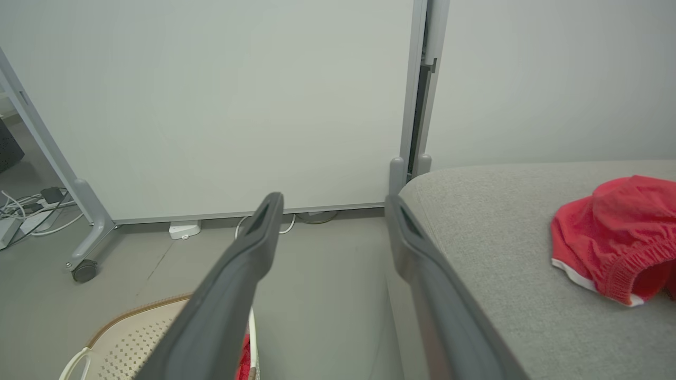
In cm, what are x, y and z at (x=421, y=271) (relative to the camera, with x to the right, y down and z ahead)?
(2.5, 2.4, 7.4)

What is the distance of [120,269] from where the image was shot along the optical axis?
2.480ft

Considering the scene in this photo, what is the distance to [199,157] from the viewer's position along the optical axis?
0.721 m

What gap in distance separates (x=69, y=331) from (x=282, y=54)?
852 mm

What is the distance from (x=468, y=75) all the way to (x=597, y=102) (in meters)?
0.399

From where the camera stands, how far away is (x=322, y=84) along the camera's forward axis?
627 mm

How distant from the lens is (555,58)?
607 millimetres

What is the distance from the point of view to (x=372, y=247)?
2.606 ft

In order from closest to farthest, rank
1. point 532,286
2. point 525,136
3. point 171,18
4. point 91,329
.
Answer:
1. point 532,286
2. point 171,18
3. point 91,329
4. point 525,136

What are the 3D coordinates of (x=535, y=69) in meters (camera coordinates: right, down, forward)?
(0.501, -0.302, 0.622)

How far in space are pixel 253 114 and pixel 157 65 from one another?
239 millimetres

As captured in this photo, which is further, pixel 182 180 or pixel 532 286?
pixel 182 180

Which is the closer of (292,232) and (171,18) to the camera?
(171,18)

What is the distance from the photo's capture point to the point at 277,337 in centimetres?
58.0

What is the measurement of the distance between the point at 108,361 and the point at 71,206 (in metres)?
0.959

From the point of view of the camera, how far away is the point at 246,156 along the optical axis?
0.726m

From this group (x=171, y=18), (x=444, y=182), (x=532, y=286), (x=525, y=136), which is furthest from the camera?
(x=525, y=136)

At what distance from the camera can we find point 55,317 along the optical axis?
2.055 feet

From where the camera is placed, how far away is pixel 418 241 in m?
0.081

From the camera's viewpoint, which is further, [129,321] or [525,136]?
[525,136]

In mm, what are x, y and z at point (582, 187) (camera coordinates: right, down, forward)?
(380, -4, 379)

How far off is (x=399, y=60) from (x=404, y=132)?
18.5cm

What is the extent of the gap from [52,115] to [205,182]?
1.353 feet
